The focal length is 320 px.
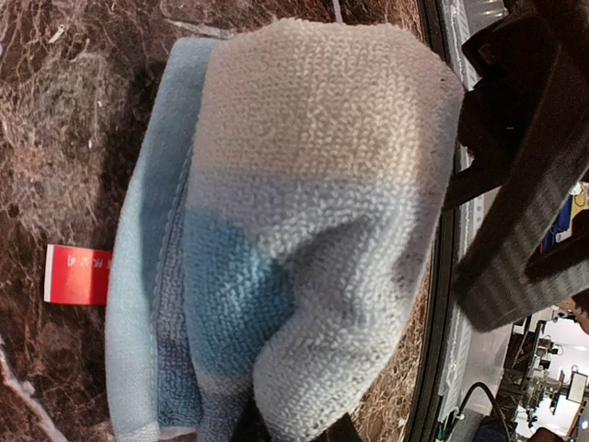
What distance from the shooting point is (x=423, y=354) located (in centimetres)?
21.7

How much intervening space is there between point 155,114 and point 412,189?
0.226ft

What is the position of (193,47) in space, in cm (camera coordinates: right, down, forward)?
(-2.7, -5.0, 7.9)

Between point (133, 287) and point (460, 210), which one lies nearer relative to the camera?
point (133, 287)

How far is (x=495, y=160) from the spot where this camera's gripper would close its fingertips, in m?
0.122

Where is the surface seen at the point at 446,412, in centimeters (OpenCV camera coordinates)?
(18.0, 21.3, 27.9)

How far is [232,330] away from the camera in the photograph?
0.065 m

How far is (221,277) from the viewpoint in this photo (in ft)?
0.213

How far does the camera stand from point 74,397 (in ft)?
0.229

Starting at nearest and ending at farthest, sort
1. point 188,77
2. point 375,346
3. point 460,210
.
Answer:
point 375,346
point 188,77
point 460,210

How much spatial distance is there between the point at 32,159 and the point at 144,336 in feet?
0.184

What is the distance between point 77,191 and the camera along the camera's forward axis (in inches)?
2.82

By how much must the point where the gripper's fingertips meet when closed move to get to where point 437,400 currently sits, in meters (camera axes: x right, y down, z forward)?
(0.149, 0.124, 0.165)

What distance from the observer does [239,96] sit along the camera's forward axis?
63 millimetres

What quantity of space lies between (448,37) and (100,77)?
0.277 metres

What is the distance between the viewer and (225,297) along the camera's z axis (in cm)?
6.5

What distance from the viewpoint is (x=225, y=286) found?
0.213ft

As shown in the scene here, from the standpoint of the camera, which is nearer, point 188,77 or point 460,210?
point 188,77

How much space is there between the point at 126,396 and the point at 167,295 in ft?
0.110

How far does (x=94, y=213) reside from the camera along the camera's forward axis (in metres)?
0.075

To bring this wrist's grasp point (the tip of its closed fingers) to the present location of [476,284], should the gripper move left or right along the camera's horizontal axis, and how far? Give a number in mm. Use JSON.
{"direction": "right", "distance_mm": 37}

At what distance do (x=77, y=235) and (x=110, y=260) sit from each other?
0.46 inches

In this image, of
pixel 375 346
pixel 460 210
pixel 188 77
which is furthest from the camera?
pixel 460 210

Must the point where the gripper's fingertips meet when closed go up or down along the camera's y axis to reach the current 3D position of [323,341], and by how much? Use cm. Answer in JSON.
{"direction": "up", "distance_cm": 3.1}

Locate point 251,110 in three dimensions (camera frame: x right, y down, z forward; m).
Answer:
(-0.007, -0.023, 0.062)
